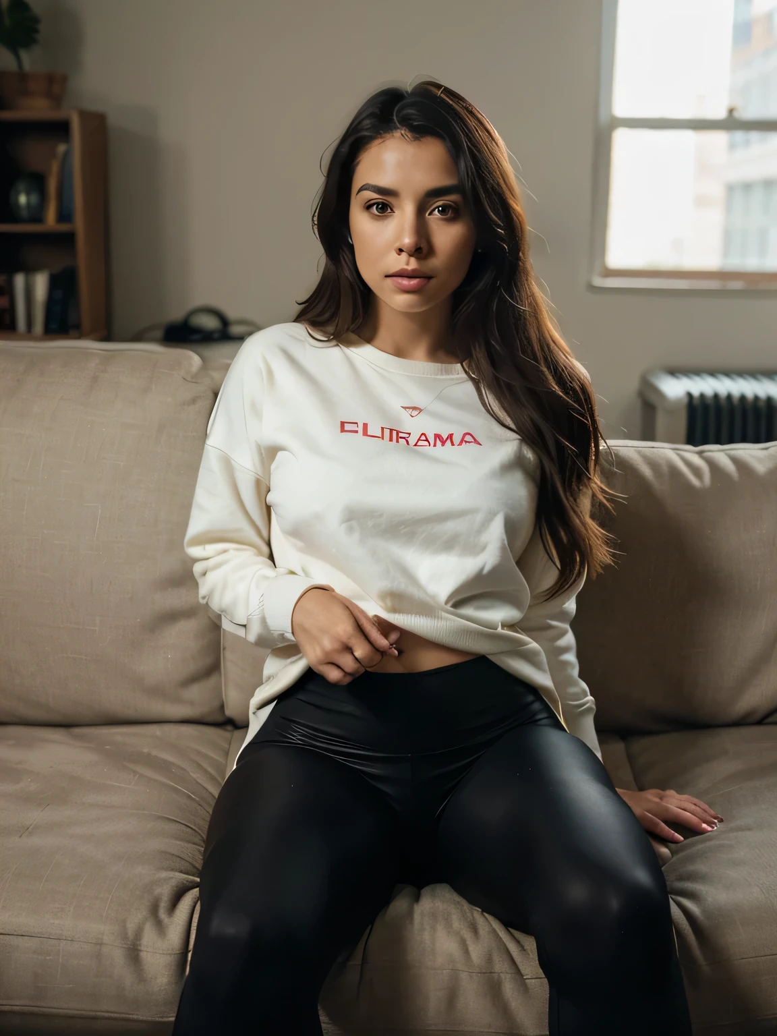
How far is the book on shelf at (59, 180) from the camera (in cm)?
341.8
